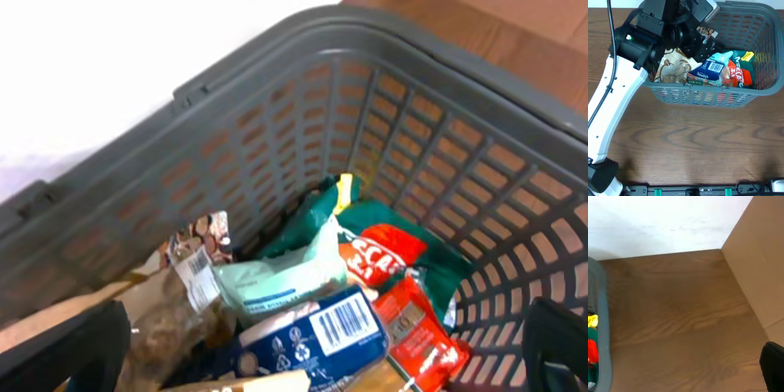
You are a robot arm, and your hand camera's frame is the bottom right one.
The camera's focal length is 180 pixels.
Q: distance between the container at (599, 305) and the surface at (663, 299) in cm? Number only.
36.7
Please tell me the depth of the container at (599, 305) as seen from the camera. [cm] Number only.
30.1
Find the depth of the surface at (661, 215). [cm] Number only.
59.0
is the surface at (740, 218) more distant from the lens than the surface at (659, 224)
Yes.
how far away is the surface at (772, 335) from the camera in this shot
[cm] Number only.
68.3
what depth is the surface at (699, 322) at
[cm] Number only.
65.2
